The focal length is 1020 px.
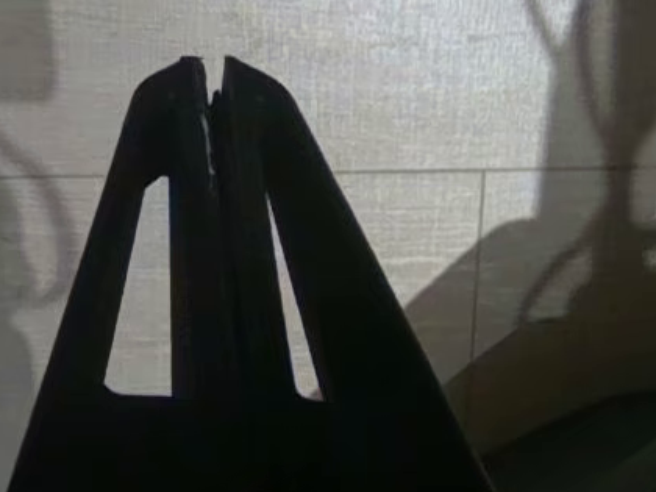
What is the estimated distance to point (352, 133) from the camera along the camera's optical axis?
0.516 metres

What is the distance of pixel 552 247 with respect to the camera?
55.6cm

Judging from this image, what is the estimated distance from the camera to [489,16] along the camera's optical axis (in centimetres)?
50.9

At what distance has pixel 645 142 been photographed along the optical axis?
0.546 metres

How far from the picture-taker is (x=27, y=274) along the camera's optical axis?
1.671ft

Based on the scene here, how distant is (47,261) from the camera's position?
1.671 feet

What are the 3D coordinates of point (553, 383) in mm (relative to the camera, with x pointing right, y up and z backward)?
(115, -71, -582)

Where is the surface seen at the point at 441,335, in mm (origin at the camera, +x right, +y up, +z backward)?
(56, -45, -560)

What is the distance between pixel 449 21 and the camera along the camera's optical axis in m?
0.506

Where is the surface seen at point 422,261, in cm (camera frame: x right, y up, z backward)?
(4.6, -0.7, -54.6)

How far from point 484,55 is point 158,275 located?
0.195m

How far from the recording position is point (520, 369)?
22.67 inches

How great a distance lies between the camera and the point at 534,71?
1.714ft
